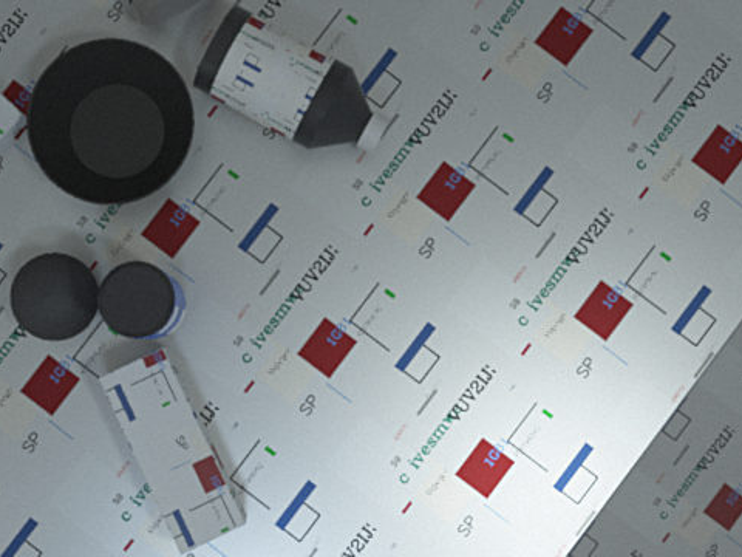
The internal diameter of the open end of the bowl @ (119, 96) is 121 millimeters.
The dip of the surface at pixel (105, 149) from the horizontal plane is 0°.
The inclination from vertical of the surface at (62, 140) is 28°.
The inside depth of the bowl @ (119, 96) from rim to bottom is 48 millimeters.
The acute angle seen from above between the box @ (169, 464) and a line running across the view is 64°.
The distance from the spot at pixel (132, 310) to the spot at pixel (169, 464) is 137 millimeters.
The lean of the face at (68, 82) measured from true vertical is 27°.
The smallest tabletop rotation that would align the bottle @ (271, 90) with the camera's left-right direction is 29°.
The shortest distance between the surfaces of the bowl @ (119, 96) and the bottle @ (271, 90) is 7 millimeters.
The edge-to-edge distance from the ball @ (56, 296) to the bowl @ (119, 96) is 43 millimeters.
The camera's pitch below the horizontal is 85°.
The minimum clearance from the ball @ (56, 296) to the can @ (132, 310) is 11 millimeters.
